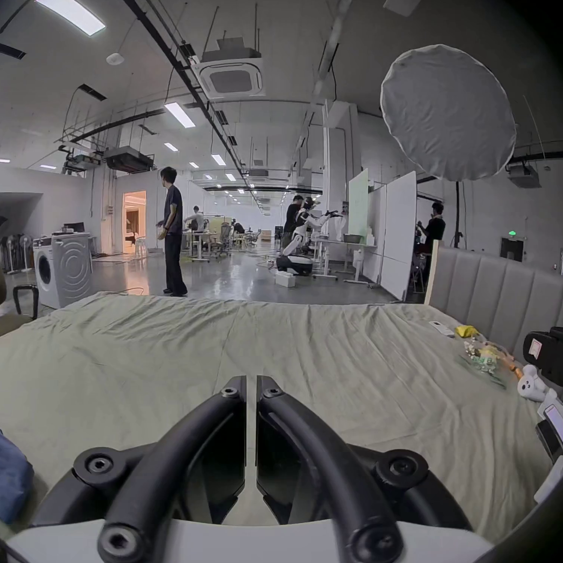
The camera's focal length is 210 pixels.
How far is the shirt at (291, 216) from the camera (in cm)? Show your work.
Real span ~ 61.0 cm
Edge pixels: (287, 232), (295, 203)
Apparent span = sqrt((295 - 287)**2 + (232 - 203)**2) = 30 px
Depth = focal length * real span / apparent span = 210 * 61.0 / 30 = 427.0 cm
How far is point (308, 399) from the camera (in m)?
0.402
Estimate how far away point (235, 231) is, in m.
7.042
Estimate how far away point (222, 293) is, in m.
2.980
